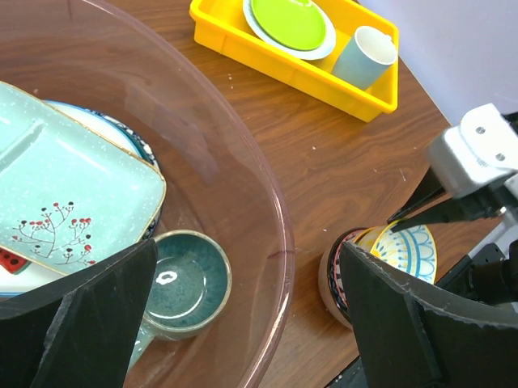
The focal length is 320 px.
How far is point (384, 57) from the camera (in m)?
0.516
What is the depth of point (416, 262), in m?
0.374
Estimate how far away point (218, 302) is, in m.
0.298
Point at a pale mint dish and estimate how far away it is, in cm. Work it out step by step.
Location: (65, 177)
Edge pixels: (17, 254), (89, 129)
Span in pixels = √((89 - 17)² + (254 - 129)²) = 144 px
Actual span ≈ 13.5 cm
Distance from the camera = focal length × actual span / span in pixels = 320 × 13.5 / 144 = 30.0 cm
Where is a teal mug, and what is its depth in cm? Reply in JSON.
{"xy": [189, 293], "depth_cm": 35.3}
